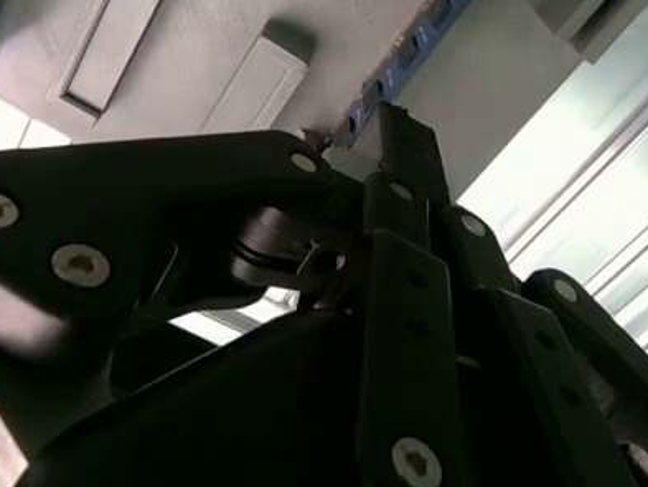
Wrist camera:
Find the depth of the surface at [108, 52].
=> 19.8 cm.
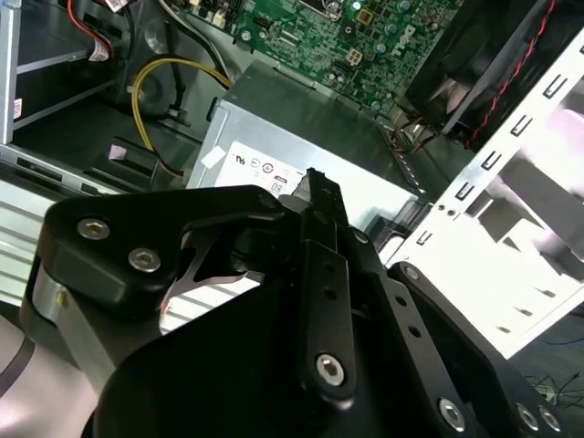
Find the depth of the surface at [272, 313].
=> 8.4 cm.
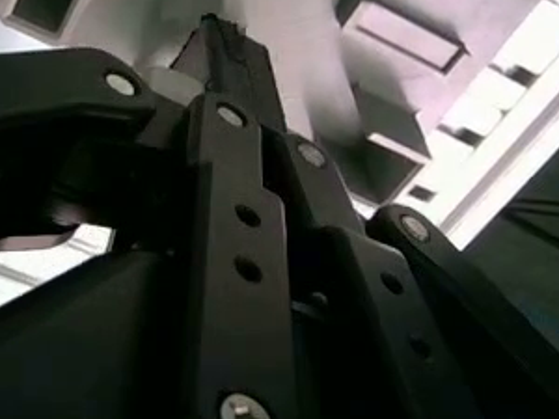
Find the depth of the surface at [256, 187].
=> 10.7 cm.
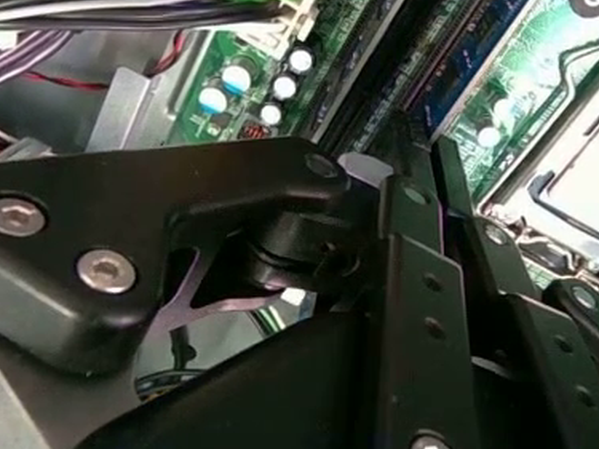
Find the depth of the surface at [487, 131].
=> 17.5 cm.
